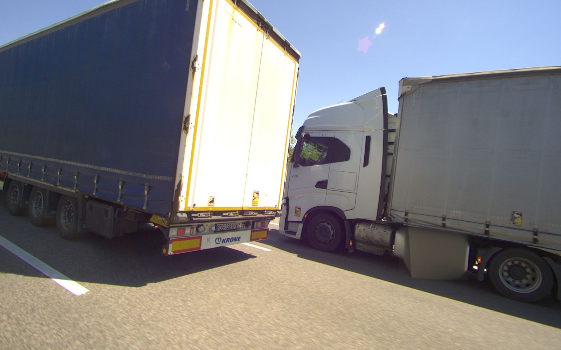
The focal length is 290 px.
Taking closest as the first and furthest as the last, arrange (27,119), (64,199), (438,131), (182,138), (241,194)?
(241,194)
(182,138)
(64,199)
(438,131)
(27,119)

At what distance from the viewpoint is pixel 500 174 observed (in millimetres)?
5309

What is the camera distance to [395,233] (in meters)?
6.29

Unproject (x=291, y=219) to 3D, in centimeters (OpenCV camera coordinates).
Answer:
(15, 53, 428)

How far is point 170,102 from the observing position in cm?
378

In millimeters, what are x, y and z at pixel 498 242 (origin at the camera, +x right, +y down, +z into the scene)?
(4436, 1180, 5908)

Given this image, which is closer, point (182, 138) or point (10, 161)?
point (182, 138)

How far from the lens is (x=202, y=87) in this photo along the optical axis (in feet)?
11.4

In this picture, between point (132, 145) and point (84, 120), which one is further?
point (84, 120)

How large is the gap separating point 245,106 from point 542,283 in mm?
5938

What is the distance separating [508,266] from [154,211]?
6238 millimetres

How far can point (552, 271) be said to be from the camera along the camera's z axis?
5.11 metres

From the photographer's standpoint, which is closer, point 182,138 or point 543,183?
point 182,138

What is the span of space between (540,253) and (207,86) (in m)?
6.53

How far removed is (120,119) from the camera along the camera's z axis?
4372 mm

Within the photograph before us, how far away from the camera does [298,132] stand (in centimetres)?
417

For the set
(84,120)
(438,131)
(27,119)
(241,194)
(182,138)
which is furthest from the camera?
(27,119)

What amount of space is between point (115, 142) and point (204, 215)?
2179mm

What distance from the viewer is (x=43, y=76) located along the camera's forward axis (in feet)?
19.7

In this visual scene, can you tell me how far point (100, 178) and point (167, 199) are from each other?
1668 millimetres

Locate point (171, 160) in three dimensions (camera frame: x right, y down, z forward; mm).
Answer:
(-1402, -270, 3685)

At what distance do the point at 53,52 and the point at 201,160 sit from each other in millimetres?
4953

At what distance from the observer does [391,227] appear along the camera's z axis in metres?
6.58
